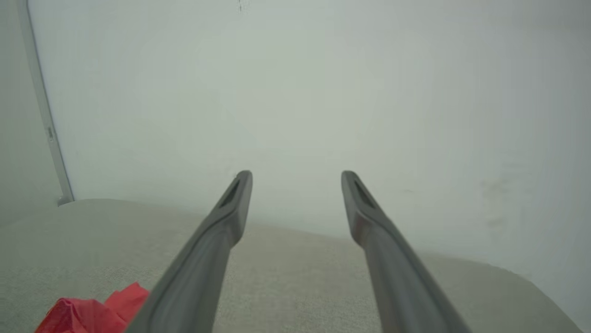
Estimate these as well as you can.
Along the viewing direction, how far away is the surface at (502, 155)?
483 mm.

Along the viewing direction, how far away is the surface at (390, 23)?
475 mm.

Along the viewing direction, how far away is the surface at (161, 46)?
632 mm.

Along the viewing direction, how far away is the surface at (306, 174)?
616 mm.

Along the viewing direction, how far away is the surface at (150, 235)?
452 mm.

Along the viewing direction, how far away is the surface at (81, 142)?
828 mm.

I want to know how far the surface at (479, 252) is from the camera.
549 mm.

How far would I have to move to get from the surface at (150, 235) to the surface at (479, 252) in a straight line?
772 mm.

